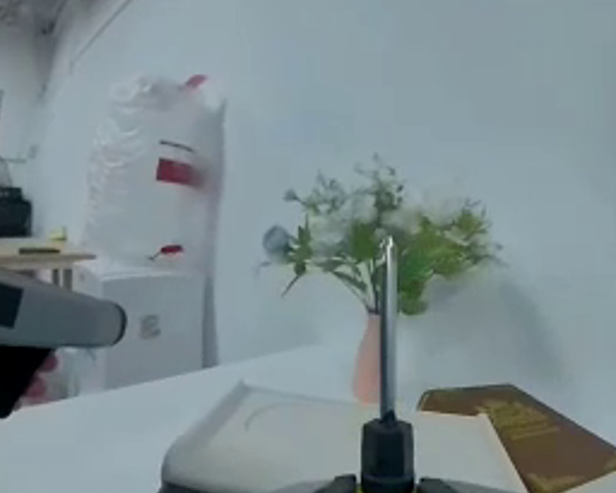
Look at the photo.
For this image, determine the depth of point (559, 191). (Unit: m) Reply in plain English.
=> Depth: 0.441m.
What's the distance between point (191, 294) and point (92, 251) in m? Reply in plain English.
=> They're about 0.292m apart.
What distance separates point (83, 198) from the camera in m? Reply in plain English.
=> Point (83, 198) sits about 2.100m away.
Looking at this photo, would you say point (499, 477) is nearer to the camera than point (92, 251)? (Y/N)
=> Y.
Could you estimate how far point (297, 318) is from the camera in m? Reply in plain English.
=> Around 0.790m.
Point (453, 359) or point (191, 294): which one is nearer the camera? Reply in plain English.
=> That's point (453, 359).
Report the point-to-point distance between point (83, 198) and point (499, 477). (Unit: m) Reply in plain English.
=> Just about 2.448m.
